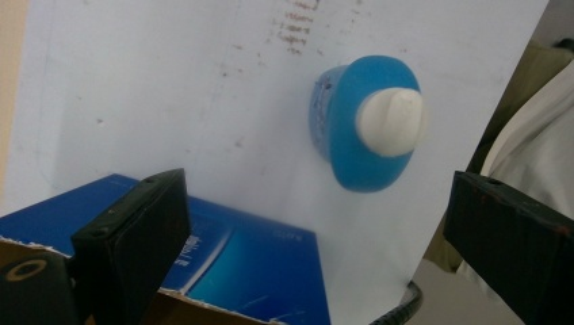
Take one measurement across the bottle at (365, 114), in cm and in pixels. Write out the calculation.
Real size ~ 7.4 cm
Edges: (348, 65), (390, 184)
Apparent size = sqrt((390 - 348)**2 + (184 - 65)**2) = 126 px
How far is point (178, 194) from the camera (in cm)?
9.0
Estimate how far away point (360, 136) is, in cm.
14.5
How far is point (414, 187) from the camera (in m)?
0.343
